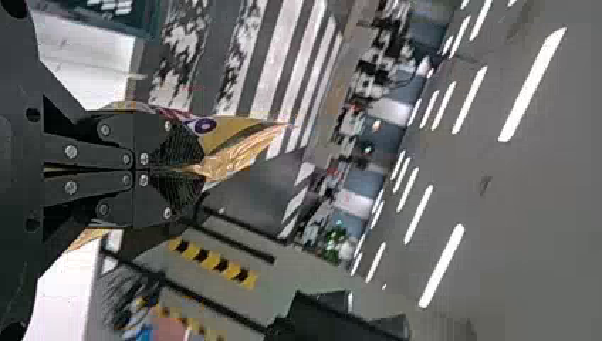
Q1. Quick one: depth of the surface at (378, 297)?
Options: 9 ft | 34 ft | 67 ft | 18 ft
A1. 9 ft

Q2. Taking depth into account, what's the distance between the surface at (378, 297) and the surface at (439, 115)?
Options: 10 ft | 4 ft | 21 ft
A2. 21 ft

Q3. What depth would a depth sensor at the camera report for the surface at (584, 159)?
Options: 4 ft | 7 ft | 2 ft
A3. 7 ft

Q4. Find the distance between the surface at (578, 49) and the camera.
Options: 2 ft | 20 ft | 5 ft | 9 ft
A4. 9 ft

